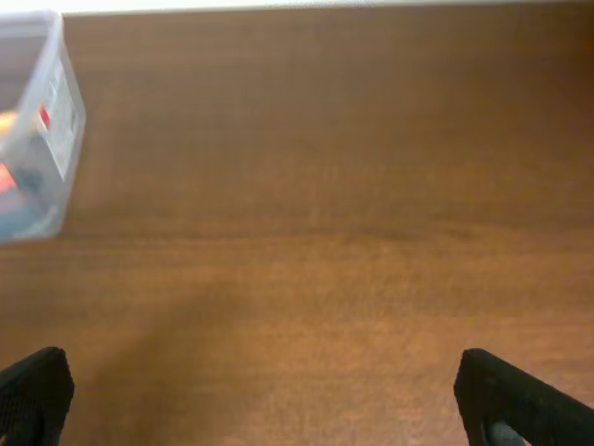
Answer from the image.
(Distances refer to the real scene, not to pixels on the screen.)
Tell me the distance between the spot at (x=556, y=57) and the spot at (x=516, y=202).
28.0cm
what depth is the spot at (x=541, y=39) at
54.7cm
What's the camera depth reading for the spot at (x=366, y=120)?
41.4cm
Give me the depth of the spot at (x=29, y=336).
24.6cm
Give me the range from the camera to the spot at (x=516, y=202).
35.4cm
